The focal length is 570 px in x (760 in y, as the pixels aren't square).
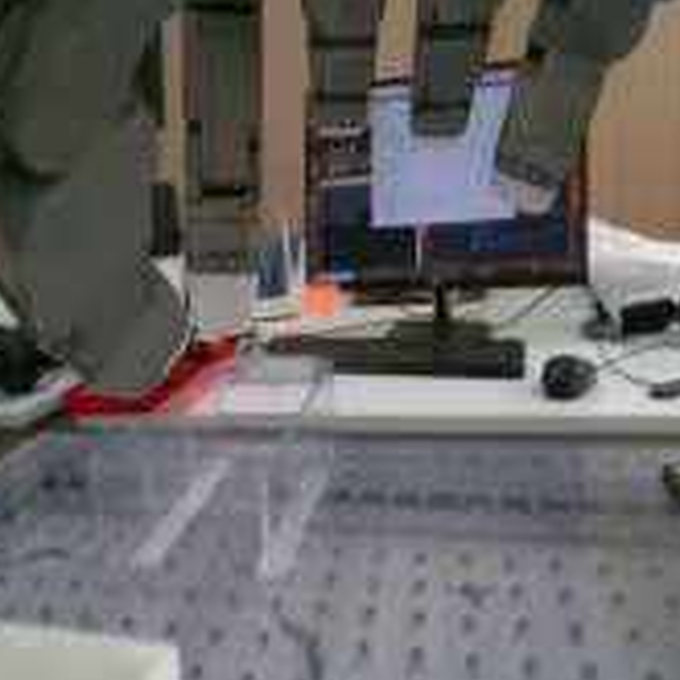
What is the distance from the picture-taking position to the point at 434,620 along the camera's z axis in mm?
284

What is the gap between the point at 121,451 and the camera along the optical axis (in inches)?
12.28

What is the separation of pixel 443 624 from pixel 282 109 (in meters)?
2.630

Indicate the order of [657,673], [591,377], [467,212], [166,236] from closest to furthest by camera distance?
[657,673], [591,377], [467,212], [166,236]

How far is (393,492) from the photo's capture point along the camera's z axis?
40.7 centimetres

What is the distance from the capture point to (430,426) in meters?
0.755

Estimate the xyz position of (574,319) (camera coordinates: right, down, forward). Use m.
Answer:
(0.490, -0.033, 1.209)

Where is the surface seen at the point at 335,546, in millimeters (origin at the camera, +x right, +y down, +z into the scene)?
(-3, 94, 347)

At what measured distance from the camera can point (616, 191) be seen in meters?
2.375

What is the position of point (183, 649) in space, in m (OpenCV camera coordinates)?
(-0.075, 0.112, 0.270)

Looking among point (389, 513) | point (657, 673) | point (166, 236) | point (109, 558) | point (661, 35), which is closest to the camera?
point (657, 673)

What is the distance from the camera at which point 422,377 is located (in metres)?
0.910

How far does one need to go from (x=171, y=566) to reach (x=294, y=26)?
265.7 cm

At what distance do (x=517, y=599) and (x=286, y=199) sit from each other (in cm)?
256.4

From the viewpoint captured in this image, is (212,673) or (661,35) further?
(661,35)

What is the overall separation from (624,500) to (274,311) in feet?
3.811

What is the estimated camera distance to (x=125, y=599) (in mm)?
306

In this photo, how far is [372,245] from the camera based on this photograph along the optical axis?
113.0 cm

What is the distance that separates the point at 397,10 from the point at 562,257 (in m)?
1.866

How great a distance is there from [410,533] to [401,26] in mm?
2530

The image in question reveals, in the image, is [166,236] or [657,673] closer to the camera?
[657,673]

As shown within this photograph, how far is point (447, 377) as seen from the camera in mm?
902
